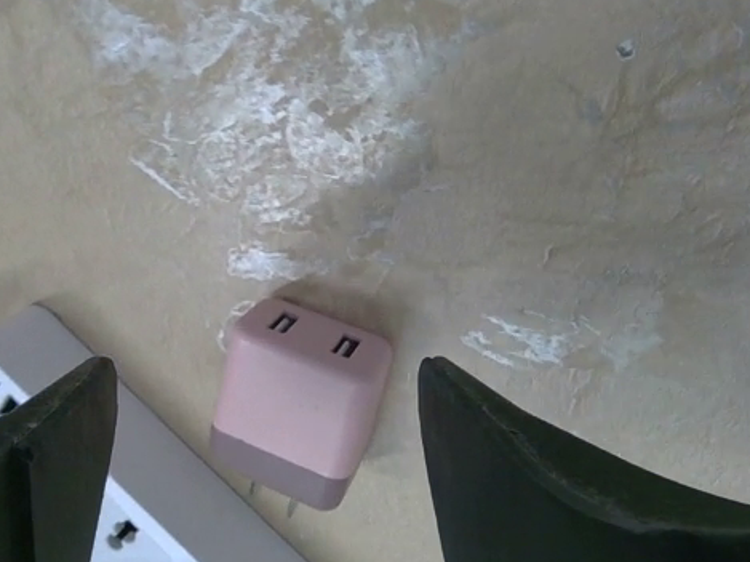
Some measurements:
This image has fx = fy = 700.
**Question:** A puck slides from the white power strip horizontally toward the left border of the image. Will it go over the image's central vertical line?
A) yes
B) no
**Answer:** B)

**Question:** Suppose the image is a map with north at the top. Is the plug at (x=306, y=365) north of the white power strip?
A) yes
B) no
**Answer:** A)

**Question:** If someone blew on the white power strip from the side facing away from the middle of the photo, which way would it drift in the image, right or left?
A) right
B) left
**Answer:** A)

